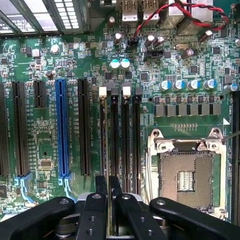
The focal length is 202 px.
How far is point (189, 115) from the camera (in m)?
0.189
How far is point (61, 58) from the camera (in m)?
0.191
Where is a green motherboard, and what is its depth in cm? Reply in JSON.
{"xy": [45, 143], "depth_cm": 19.7}
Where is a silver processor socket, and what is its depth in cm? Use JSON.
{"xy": [188, 174], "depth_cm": 19.2}
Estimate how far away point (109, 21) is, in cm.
17.5
